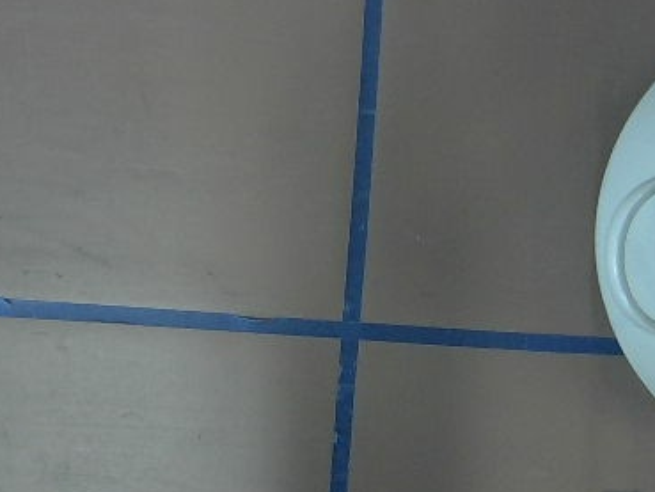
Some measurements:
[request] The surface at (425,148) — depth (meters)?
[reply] Maybe 0.452 meters.
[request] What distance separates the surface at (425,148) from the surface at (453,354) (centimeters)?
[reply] 11.5 centimeters
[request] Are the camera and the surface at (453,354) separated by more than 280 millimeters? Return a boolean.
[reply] true
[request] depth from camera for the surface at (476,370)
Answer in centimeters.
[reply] Somewhere near 46.2 centimeters.
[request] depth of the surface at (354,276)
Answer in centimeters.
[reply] Approximately 45.3 centimeters.
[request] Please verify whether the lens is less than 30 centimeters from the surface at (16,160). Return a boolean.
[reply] false
